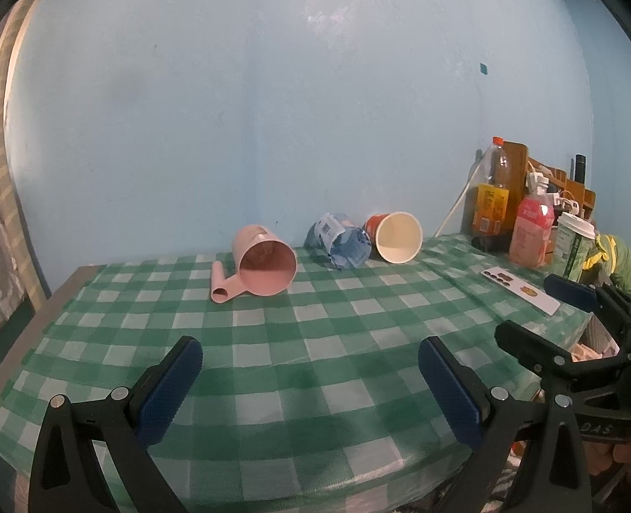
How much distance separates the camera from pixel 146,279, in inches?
Approximately 13.2 inches.
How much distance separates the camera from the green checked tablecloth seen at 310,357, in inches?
Approximately 8.9 inches.
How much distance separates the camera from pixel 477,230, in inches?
Approximately 22.2 inches.
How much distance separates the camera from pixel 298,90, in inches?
Approximately 15.1 inches.
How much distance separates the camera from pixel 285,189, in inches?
Approximately 17.5 inches.
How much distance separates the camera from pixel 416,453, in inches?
Approximately 5.2 inches.
